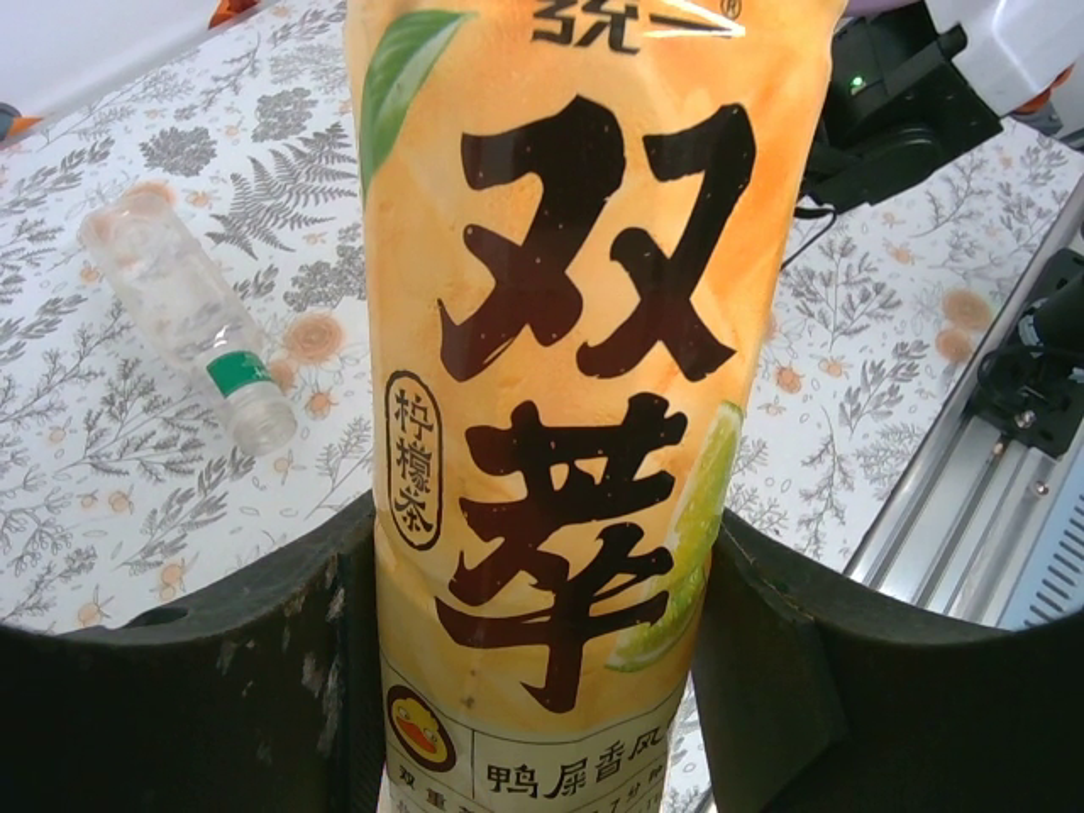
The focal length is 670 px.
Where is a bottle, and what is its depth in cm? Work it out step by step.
Position in the image: (171, 288)
Edges: (158, 350), (236, 293)
Apparent span = √((236 − 158)² + (350 − 293)²) = 97 px
Real span ≈ 6.5 cm
Distance = focal length × real span / apparent span = 670 × 6.5 / 97 = 44.9 cm
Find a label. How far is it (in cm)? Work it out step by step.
Position in the image: (231, 371)
Edges: (214, 380), (261, 362)
Apparent span = √((261 − 214)² + (380 − 362)²) = 50 px
Real span ≈ 3.0 cm
Distance = focal length × real span / apparent span = 670 × 3.0 / 50 = 40.2 cm
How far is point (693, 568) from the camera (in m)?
0.096
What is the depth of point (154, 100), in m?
0.576
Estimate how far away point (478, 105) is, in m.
0.064
